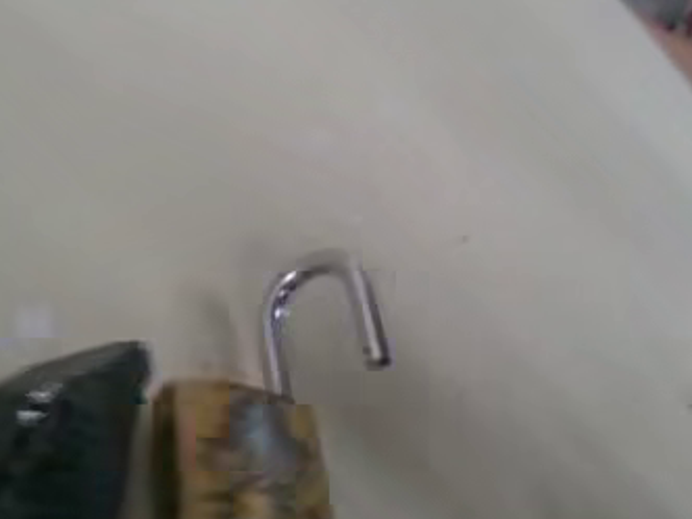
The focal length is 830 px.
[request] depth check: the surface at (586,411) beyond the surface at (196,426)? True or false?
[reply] True.
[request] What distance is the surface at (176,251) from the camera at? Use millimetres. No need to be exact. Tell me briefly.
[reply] About 125 millimeters from the camera.
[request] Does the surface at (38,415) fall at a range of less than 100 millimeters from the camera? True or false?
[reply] True.
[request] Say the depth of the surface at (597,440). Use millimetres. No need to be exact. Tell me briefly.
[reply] Roughly 170 millimeters from the viewpoint.
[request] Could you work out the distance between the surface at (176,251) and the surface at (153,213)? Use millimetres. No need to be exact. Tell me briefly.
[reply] About 7 millimeters, straight-line.
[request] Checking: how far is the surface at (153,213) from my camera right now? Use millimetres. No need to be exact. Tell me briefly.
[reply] Looks like 126 millimeters.
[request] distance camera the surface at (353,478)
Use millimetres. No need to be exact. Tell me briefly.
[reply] Estimated at 119 millimeters.
